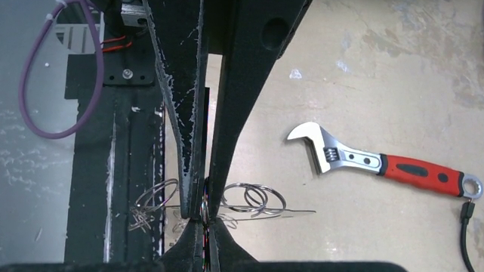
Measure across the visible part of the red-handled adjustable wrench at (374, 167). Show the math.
Physical span: about 24.6 cm
Edge pixels: (287, 138), (471, 199)
Span in pixels = sqrt((471 - 287)^2 + (199 - 138)^2) = 194 px
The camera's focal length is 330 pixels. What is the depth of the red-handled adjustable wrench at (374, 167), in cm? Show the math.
Distance = focal length * physical span / span in pixels = 330 * 24.6 / 194 = 41.8 cm
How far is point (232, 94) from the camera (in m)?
0.108
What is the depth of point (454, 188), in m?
0.407
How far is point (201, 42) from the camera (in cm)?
10.1
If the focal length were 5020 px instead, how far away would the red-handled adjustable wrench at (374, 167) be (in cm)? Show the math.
Distance = focal length * physical span / span in pixels = 5020 * 24.6 / 194 = 636.6 cm
